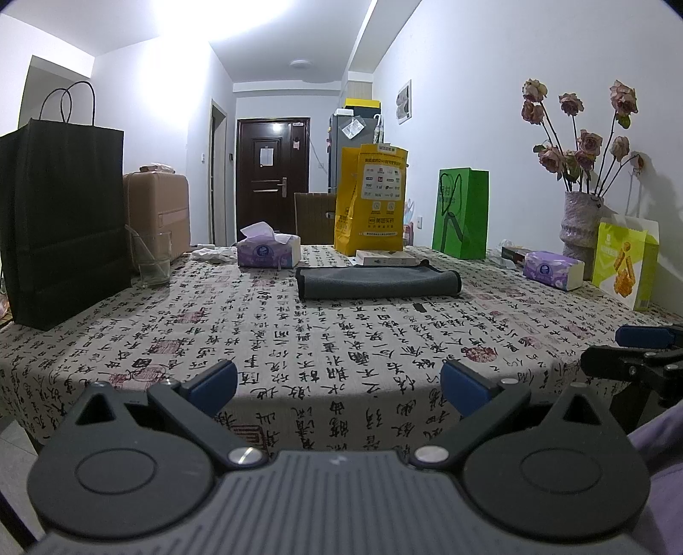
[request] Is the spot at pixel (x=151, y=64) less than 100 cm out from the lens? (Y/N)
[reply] N.
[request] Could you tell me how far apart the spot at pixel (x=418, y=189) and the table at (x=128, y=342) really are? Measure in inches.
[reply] 90 in.
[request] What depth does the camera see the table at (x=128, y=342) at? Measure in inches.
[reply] 13 in.
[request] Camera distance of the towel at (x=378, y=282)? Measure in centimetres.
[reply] 54 cm.
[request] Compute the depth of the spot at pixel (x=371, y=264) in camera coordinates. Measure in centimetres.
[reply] 75 cm.
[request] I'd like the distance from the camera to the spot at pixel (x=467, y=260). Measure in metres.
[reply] 0.87 m.
